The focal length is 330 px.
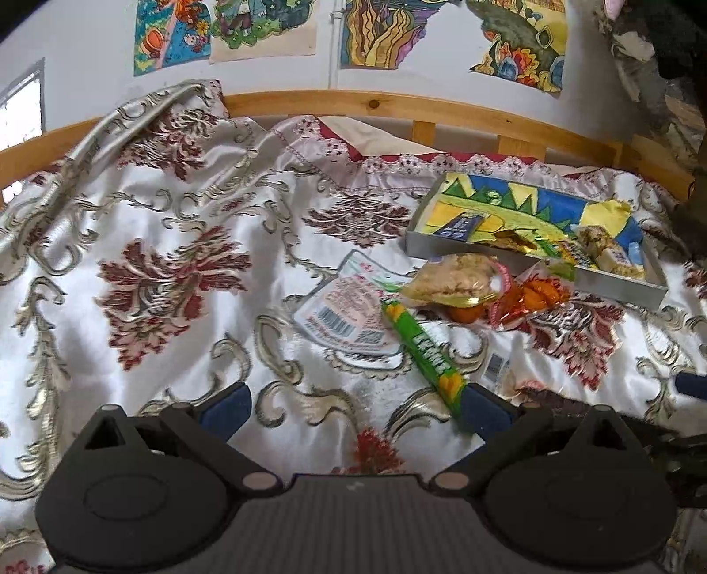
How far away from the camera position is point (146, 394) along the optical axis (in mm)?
169

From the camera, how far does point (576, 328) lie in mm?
250

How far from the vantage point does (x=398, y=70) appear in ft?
1.862

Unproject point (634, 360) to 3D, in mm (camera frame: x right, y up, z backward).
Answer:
(268, -51, -229)

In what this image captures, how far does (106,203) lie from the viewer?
288mm

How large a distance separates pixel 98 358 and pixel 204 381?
94 millimetres

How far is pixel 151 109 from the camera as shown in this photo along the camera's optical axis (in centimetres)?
36.1

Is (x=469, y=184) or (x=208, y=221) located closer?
(x=208, y=221)

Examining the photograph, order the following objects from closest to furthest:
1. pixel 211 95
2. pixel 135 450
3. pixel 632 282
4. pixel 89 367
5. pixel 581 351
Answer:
pixel 135 450, pixel 89 367, pixel 581 351, pixel 632 282, pixel 211 95

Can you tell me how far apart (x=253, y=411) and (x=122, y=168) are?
1.242ft

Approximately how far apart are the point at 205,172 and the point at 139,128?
0.436 ft

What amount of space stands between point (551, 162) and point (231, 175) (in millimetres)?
654

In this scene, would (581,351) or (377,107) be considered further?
(377,107)

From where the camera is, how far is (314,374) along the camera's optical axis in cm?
21.8

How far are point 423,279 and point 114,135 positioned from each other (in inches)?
17.66

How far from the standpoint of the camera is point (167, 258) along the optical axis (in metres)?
0.300

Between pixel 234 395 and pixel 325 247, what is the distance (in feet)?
0.984

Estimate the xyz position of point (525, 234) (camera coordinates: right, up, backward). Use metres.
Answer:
(0.245, 0.106, -0.426)

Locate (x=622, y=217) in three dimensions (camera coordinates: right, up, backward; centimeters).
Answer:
(45.0, 15.1, -40.4)

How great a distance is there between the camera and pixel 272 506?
0.051 m

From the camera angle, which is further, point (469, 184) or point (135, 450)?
point (469, 184)

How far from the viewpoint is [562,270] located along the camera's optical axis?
0.284 m

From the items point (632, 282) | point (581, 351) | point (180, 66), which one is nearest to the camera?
point (581, 351)
